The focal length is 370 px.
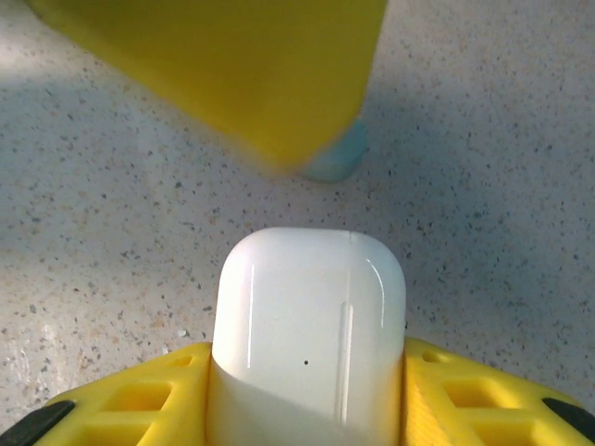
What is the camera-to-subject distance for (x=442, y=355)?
0.081 meters

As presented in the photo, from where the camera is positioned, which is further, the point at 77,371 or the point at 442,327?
the point at 442,327

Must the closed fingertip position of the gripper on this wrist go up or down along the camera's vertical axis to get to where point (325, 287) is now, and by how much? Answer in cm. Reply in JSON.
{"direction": "up", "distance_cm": 2.2}

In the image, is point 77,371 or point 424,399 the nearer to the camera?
point 424,399

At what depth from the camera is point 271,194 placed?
0.211 meters

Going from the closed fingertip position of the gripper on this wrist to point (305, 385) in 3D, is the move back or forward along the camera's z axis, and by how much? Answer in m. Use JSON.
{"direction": "back", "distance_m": 0.019}

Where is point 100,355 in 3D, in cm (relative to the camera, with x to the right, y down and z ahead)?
(-9.2, 6.0, 16.8)

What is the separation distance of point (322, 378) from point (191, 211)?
0.486 feet

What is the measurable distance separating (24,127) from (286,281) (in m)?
0.218

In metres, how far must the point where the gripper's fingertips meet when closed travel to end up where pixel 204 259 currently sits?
0.112

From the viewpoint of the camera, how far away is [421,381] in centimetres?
7.1

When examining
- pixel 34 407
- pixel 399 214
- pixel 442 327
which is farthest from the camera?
pixel 399 214

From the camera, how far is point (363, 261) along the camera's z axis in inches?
3.16

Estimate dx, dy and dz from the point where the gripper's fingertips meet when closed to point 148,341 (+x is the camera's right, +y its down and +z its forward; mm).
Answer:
(-73, 20, 80)

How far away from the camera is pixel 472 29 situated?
0.290 meters

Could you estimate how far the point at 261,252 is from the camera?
0.082m

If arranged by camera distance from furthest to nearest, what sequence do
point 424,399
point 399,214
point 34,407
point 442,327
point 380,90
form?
point 380,90
point 399,214
point 442,327
point 34,407
point 424,399

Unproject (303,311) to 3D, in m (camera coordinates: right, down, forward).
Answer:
(0.001, 0.018, 0.077)

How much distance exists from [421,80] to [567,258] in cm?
15.1

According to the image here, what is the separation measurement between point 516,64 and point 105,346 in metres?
0.335

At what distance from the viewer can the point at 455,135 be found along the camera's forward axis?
244mm

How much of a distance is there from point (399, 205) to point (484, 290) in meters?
0.067

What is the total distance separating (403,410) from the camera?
82mm

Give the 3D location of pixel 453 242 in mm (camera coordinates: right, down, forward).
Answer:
(90, 9, 211)

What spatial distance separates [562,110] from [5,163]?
14.44 inches

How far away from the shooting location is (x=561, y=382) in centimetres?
18.5
